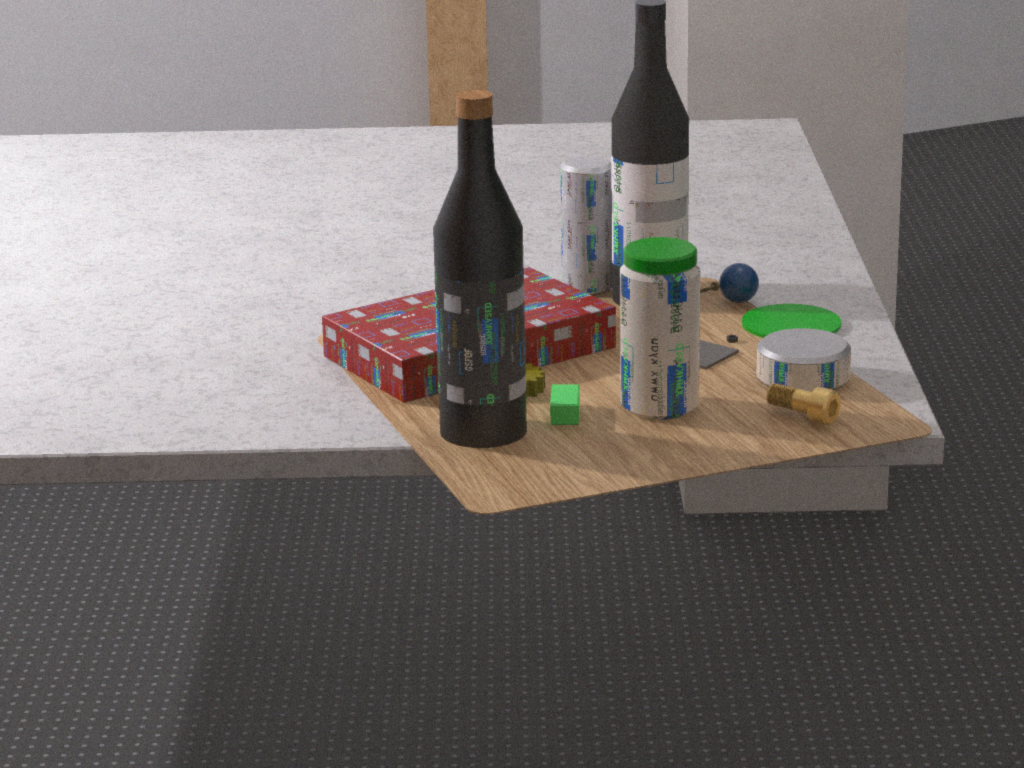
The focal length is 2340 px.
the ball at column 739, row 282 depth (from camera) (feet): 8
distance from camera to the block at column 565, row 404 (feet): 7
the coaster at column 789, row 319 distance to camera (feet): 7
